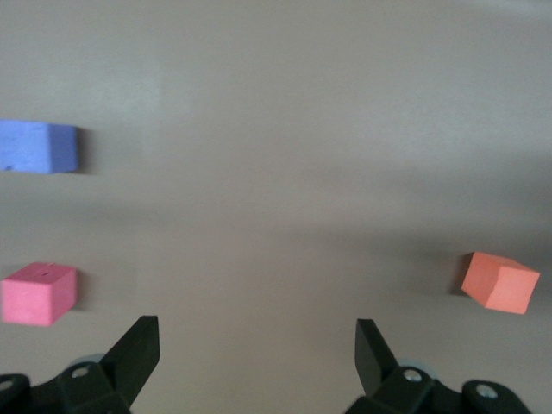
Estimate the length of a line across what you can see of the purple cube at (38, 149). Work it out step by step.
Physical span: about 6.0 cm
Endpoints: (37, 173), (40, 122)
Span in pixels = sqrt((40 - 37)^2 + (173 - 122)^2) = 51 px
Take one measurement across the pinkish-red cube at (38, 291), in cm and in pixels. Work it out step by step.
Physical span: about 8.8 cm
Endpoints: (37, 325), (39, 262)
Span in pixels = sqrt((39 - 37)^2 + (325 - 262)^2) = 63 px
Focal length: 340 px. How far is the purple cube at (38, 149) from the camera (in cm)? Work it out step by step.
Depth = focal length * physical span / span in pixels = 340 * 6.0 / 51 = 40.0 cm
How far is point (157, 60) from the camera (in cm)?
42.8
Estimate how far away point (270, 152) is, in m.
0.458
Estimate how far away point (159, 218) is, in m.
0.472
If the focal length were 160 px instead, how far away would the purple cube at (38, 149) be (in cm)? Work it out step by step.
Depth = focal length * physical span / span in pixels = 160 * 6.0 / 51 = 18.8 cm
